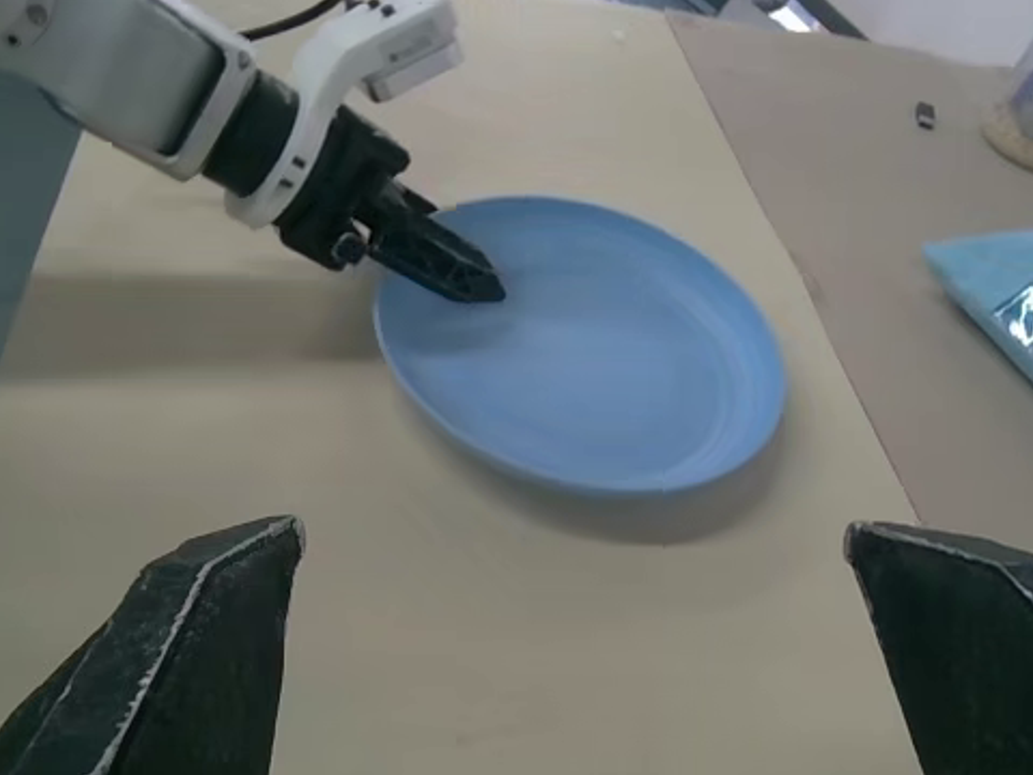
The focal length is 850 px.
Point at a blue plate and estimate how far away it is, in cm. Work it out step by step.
Location: (592, 356)
Edges: (389, 273), (777, 422)
Size in pixels = sqrt((777 - 389)**2 + (422 - 273)**2) = 416 px
Real size ~ 18.7 cm
Distance from the camera = focal length * real size / size in pixels = 850 * 18.7 / 416 = 38.2 cm
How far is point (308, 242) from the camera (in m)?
0.353
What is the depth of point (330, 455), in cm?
33.4
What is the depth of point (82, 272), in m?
0.367
